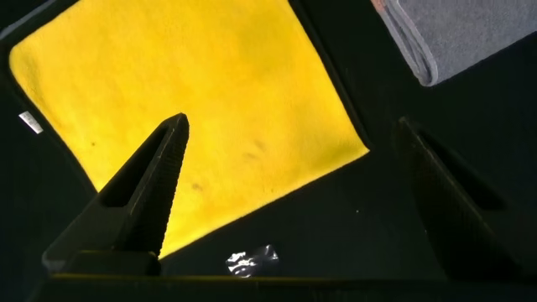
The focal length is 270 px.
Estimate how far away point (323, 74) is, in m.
0.27
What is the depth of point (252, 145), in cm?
28.1
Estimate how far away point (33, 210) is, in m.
0.30
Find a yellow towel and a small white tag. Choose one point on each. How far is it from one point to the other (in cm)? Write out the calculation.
Yellow towel: at (131, 62), depth ≈ 27.4 cm
Small white tag: at (25, 116), depth ≈ 28.7 cm
Gap in the image plane ≈ 13.1 cm
Depth gap = 28.7 − 27.4 = 1.3 cm
Distance = √(gap in the image plane² + depth gap²) = √(13.1² + 1.3²) = 13.2 cm
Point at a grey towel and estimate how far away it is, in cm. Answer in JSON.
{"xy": [448, 33], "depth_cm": 24.6}
